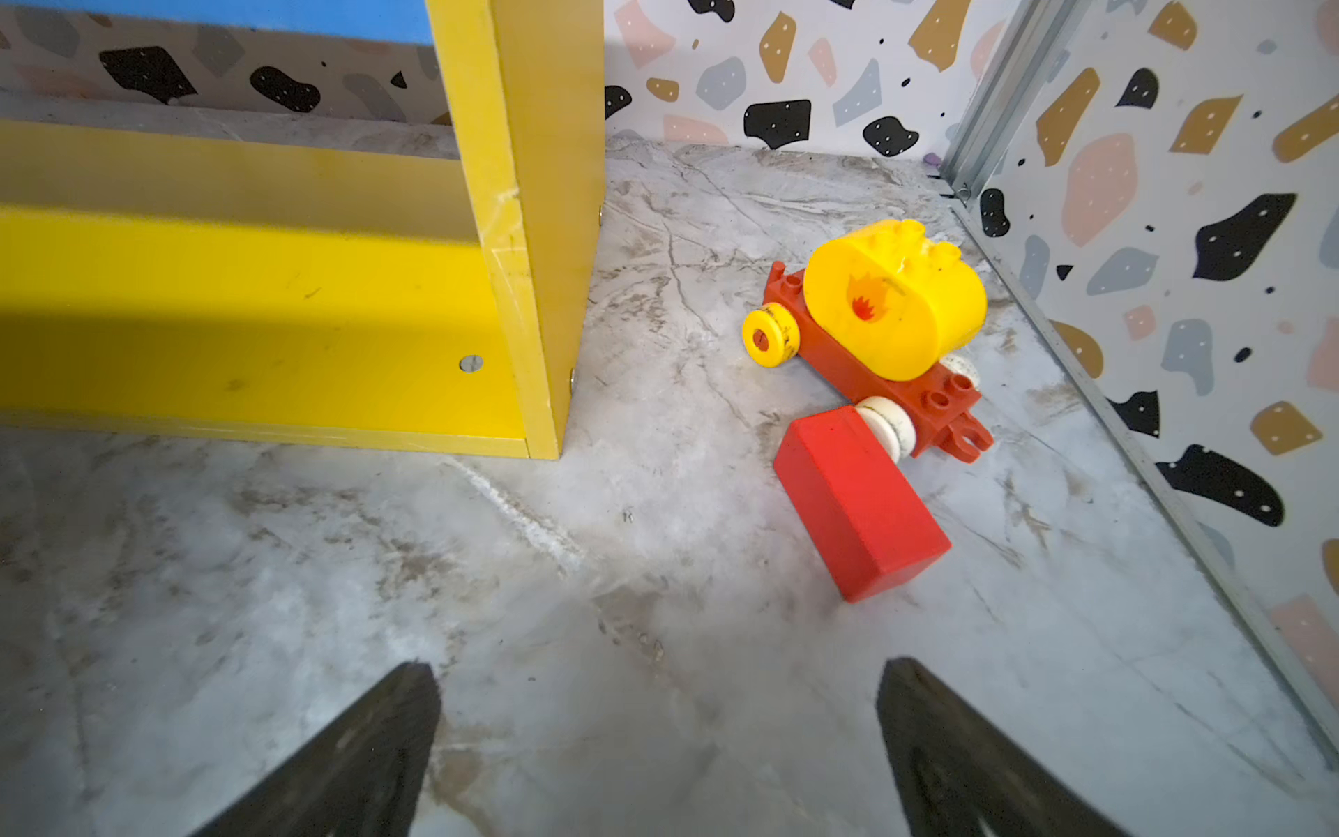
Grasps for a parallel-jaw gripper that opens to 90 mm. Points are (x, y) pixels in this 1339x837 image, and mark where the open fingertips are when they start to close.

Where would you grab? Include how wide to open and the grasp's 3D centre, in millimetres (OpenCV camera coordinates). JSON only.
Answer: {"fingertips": [[762, 432], [941, 605]], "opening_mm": 85, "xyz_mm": [70, 34, 179]}

